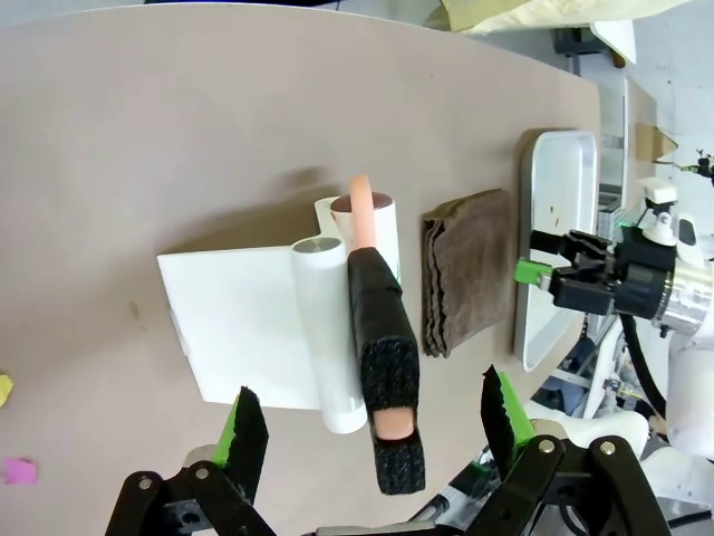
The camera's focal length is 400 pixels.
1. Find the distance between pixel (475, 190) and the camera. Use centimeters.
The depth is 41.8 cm.
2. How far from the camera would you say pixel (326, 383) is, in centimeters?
20.5 cm.
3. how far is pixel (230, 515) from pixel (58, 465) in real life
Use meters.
Around 0.199 m, point to point.
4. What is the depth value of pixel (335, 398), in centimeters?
Pixel (335, 398) sits about 20.8 cm away.
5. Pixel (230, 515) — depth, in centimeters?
Somewhere near 7.7 cm.
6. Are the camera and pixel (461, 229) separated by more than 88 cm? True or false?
False
